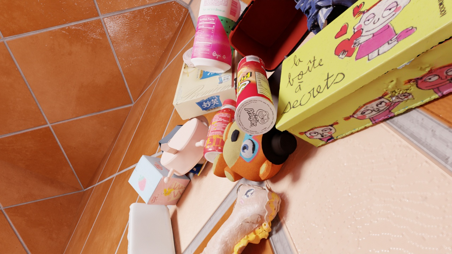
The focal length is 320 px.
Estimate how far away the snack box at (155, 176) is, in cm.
77.5
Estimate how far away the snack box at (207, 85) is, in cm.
78.8
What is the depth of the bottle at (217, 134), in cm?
66.1
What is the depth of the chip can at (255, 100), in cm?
49.8
